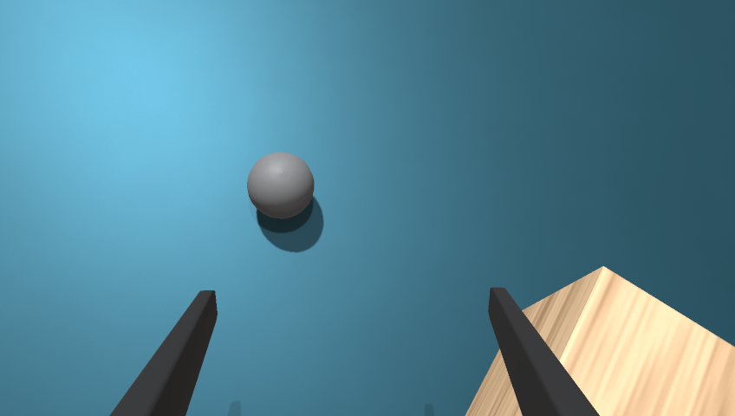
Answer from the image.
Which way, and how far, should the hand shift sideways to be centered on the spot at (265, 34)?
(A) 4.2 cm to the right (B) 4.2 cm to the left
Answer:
B
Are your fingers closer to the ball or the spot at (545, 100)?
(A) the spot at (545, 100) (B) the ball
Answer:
B
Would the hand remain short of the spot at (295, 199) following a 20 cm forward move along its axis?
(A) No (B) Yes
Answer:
A
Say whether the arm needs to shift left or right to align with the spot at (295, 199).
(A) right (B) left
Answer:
B
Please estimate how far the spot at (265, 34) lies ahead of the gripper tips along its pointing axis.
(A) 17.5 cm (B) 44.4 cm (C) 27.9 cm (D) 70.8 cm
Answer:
A
